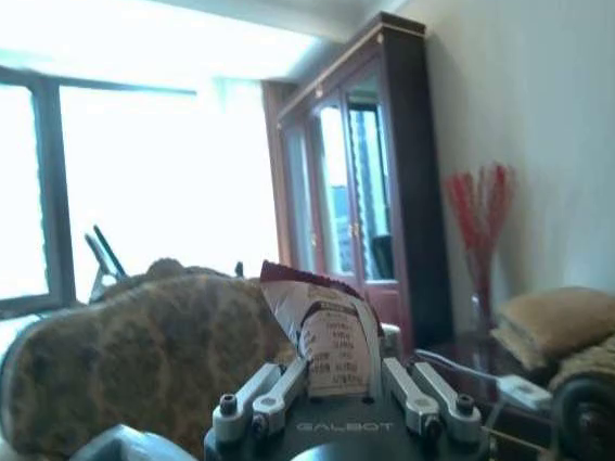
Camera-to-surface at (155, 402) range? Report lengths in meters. 1.18 m
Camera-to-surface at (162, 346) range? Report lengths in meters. 1.24 m
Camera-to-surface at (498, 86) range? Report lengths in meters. 2.05 m
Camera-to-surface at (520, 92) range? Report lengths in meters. 1.95 m
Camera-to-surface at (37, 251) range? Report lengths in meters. 2.75 m
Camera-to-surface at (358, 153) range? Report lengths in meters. 2.57 m
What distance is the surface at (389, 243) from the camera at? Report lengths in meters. 2.36 m
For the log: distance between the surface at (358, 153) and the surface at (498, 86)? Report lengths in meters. 0.94 m
